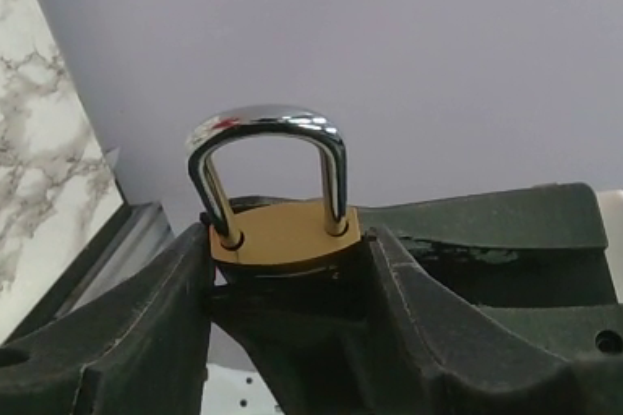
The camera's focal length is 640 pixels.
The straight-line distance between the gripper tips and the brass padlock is 0.6 in.
